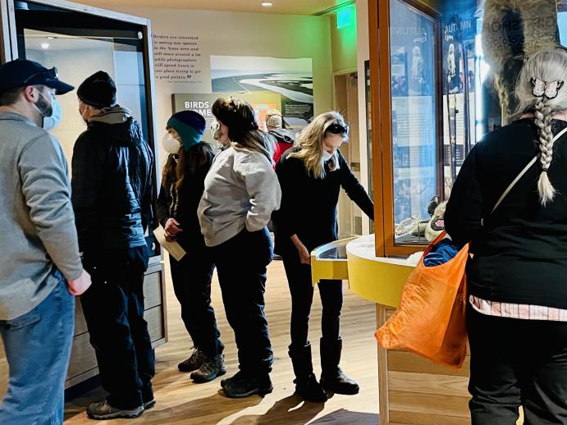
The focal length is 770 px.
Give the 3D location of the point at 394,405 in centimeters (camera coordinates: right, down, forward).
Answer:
(45, 78, 309)

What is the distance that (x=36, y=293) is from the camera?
2.60 meters

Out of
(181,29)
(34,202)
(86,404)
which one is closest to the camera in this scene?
(34,202)

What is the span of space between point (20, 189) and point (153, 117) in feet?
7.60

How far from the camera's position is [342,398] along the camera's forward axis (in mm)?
3857

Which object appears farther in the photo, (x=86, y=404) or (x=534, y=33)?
(x=86, y=404)

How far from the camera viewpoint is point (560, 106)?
7.36 ft

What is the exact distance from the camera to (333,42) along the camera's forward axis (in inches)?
405

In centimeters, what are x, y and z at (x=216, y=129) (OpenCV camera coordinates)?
(-33, -41, 387)

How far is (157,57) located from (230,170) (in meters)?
6.20

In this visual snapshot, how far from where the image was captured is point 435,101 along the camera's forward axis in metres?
2.97

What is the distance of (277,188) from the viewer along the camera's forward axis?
371 cm

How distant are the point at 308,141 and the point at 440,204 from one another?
3.17 ft

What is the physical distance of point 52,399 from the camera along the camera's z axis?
2726 mm

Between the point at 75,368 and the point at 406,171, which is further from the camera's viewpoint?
the point at 75,368

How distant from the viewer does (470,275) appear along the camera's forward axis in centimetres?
222

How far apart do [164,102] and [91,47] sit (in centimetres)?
526

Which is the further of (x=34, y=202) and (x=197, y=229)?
(x=197, y=229)

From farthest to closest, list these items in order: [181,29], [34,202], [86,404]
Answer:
[181,29] > [86,404] > [34,202]

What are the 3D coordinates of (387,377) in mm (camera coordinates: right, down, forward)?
(420, 663, 3070)

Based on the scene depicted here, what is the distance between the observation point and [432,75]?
9.74ft

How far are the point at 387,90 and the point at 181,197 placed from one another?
166cm

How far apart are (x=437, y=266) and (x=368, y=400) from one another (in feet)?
5.41
